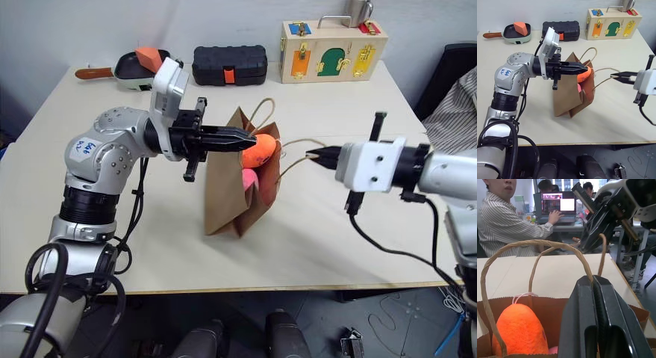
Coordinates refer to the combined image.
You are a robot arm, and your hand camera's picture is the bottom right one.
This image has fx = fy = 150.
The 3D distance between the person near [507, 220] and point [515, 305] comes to 786 mm.
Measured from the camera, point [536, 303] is 219 mm away.
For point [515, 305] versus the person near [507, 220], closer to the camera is point [515, 305].
